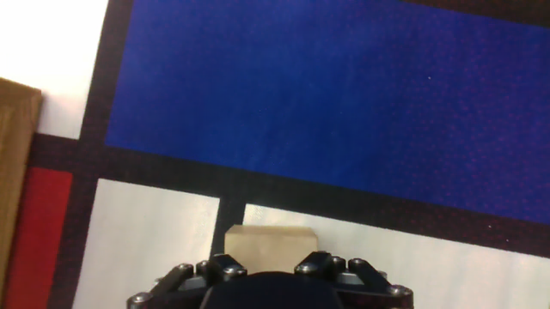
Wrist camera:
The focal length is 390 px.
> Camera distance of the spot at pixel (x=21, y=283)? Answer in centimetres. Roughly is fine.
30
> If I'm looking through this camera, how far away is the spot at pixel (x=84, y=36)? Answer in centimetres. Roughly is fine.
32
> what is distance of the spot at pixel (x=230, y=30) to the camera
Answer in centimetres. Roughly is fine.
32
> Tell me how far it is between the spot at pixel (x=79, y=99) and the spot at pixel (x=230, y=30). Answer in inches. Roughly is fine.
5
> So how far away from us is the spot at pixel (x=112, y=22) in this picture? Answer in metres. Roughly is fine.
0.32
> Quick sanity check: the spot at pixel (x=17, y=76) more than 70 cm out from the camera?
nope
